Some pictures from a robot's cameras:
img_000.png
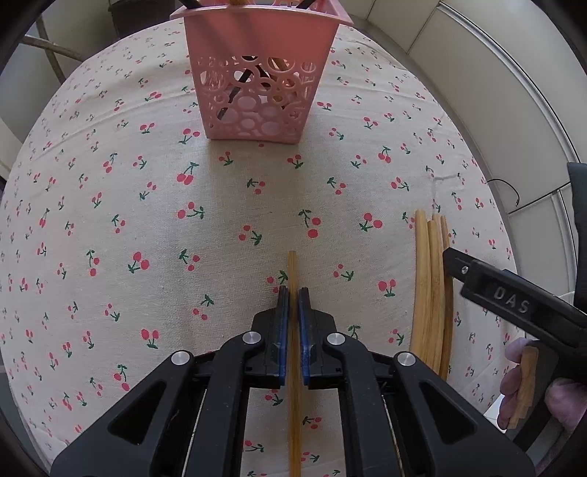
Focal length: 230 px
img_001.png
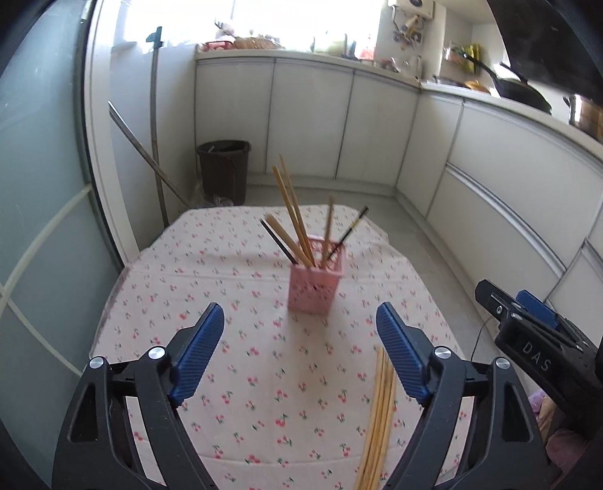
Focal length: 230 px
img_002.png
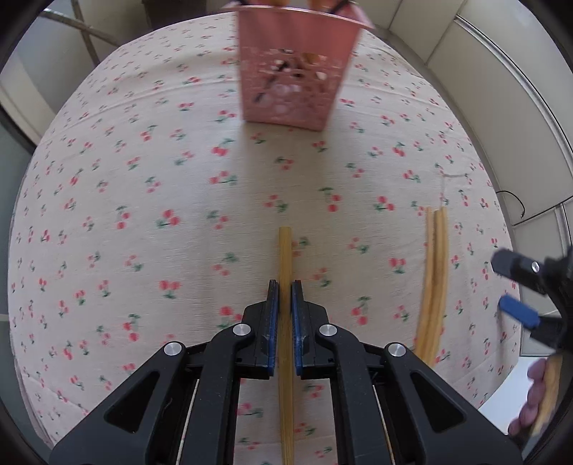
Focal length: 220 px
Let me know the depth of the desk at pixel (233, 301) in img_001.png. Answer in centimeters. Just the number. 37
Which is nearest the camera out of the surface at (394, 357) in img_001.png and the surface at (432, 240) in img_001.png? surface at (394, 357) in img_001.png
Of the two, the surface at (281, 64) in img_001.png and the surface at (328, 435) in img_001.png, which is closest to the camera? surface at (328, 435) in img_001.png
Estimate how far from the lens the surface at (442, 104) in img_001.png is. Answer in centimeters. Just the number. 82
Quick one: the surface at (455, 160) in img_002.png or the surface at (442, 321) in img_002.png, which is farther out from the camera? surface at (455, 160) in img_002.png
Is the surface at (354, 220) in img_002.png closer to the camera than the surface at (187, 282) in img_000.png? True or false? false
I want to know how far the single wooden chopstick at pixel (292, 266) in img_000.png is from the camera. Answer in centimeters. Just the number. 13
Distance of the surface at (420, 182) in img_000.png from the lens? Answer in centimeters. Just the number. 17
